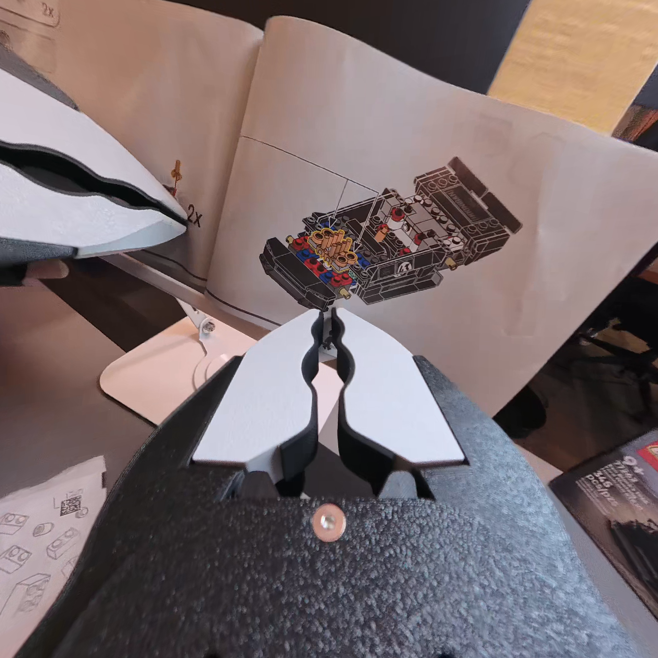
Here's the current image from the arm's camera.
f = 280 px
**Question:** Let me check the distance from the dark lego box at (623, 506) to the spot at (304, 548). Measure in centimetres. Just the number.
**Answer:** 34.6

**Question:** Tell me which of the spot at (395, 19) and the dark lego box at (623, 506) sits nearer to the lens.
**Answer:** spot at (395, 19)

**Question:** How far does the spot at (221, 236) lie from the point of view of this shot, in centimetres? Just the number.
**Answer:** 14.4

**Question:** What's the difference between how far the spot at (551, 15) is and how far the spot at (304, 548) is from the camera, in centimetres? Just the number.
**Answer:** 5.3

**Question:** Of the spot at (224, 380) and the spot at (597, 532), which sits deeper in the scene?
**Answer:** spot at (597, 532)

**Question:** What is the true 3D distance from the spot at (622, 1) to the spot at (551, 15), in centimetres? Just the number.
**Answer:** 2.0

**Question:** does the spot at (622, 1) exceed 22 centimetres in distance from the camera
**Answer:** No.

